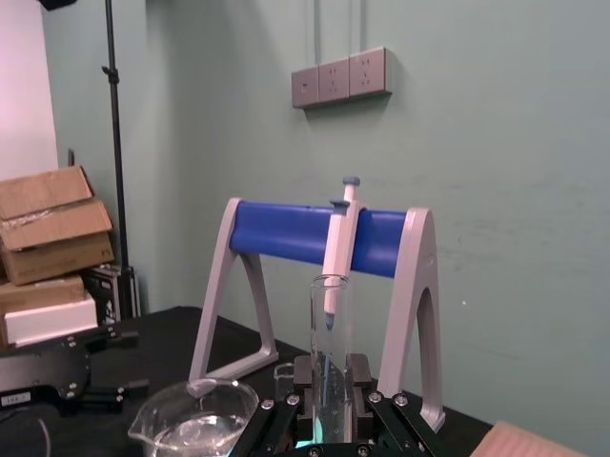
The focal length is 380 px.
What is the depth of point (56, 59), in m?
2.166
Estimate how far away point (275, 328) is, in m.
1.130
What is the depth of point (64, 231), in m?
1.624
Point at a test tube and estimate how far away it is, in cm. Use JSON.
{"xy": [331, 330], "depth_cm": 15.1}
